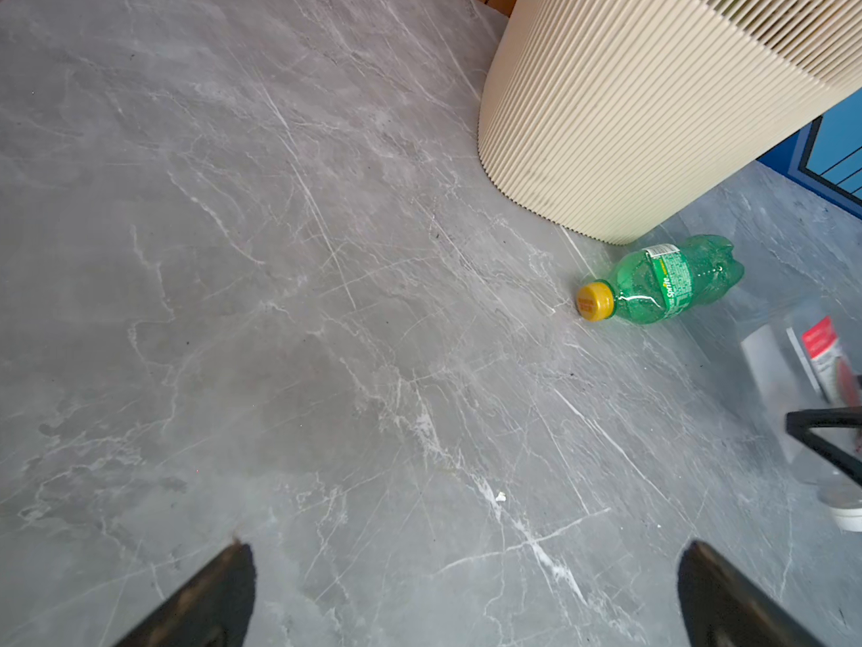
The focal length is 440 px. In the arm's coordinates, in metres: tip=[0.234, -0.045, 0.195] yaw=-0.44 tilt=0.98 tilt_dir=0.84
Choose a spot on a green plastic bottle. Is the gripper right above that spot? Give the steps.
Green plastic bottle: pixel (665, 279)
Going straight down, the gripper lands at: (332, 560)
Gap right in the image: about 0.240 m
Gap up in the image: about 0.195 m
Image right, in the arm's axes = (cos(yaw), sin(yaw)) = (cos(-0.44), sin(-0.44)) = (0.905, -0.426)
Image up, in the arm's axes = (-sin(yaw), cos(yaw)) = (0.426, 0.905)
Move = gap right * image right + gap up * image up = 0.240 * (0.905, -0.426) + 0.195 * (0.426, 0.905) = (0.300, 0.074) m
New position = tip + move = (0.234, -0.045) + (0.300, 0.074) = (0.534, 0.029) m
Length of the move = sqrt(0.300^2 + 0.074^2) = 0.309 m
Lined up (within 0.02 m)? 0.309 >= 0.02, so no
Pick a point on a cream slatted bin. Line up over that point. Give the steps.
Cream slatted bin: pixel (683, 43)
Going straight down, the gripper lands at: (332, 560)
Gap right in the image: about 0.137 m
Gap up in the image: about 0.247 m
Image right, in the arm's axes = (cos(yaw), sin(yaw)) = (cos(-0.44), sin(-0.44)) = (0.905, -0.426)
Image up, in the arm's axes = (-sin(yaw), cos(yaw)) = (0.426, 0.905)
Move = gap right * image right + gap up * image up = 0.137 * (0.905, -0.426) + 0.247 * (0.426, 0.905) = (0.229, 0.165) m
New position = tip + move = (0.234, -0.045) + (0.229, 0.165) = (0.463, 0.120) m
Length of the move = sqrt(0.229^2 + 0.165^2) = 0.282 m
Lined up to begin with (within 0.02 m)? 0.282 >= 0.02, so no
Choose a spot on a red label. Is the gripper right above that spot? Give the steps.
Red label: pixel (819, 338)
Going straight down, the gripper lands at: (332, 560)
Gap right in the image: about 0.305 m
Gap up in the image: about 0.129 m
Image right, in the arm's axes = (cos(yaw), sin(yaw)) = (cos(-0.44), sin(-0.44)) = (0.905, -0.426)
Image up, in the arm's axes = (-sin(yaw), cos(yaw)) = (0.426, 0.905)
Move = gap right * image right + gap up * image up = 0.305 * (0.905, -0.426) + 0.129 * (0.426, 0.905) = (0.331, -0.013) m
New position = tip + move = (0.234, -0.045) + (0.331, -0.013) = (0.565, -0.058) m
Length of the move = sqrt(0.331^2 + (-0.013)^2) = 0.331 m
Lined up (within 0.02 m)? 0.331 >= 0.02, so no
